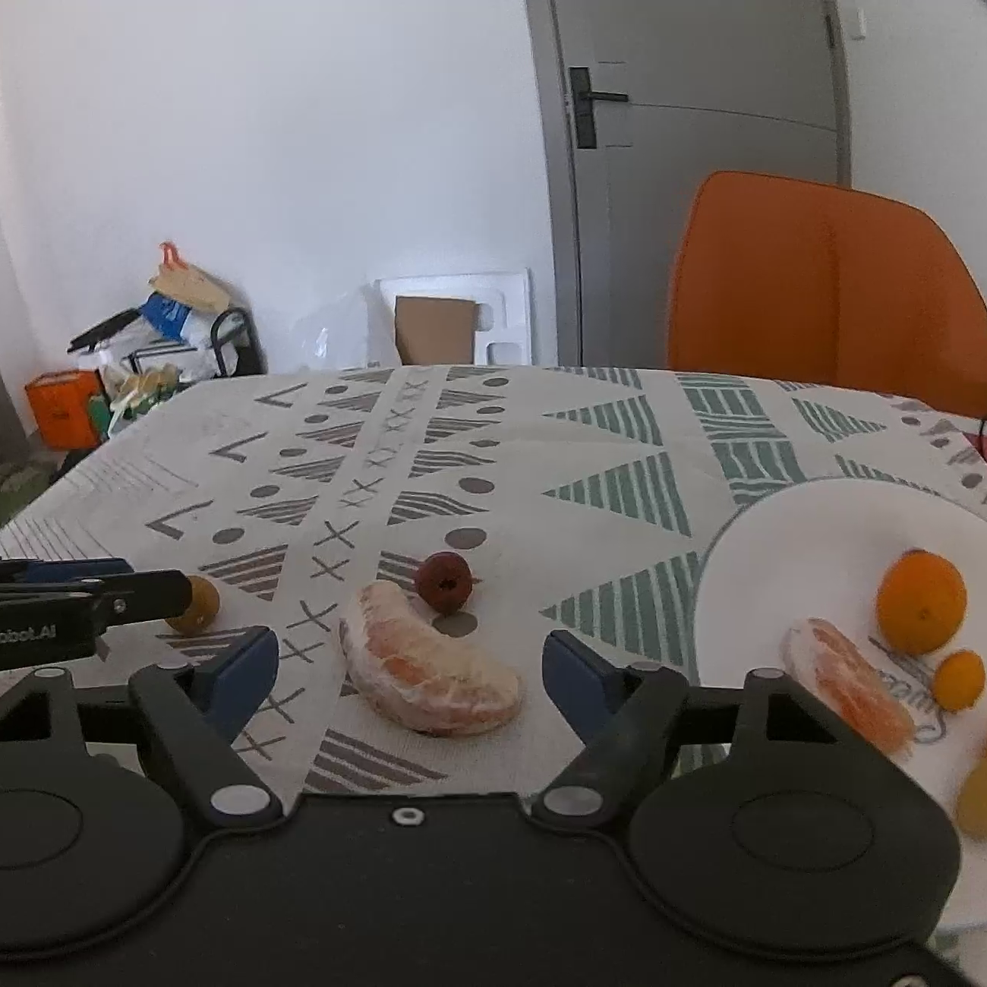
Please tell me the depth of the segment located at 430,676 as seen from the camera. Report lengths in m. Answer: 0.19
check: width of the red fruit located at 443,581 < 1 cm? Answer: Nope.
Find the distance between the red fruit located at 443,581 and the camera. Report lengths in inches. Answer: 9
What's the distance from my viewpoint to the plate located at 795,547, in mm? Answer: 195
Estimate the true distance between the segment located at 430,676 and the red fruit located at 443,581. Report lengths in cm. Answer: 5
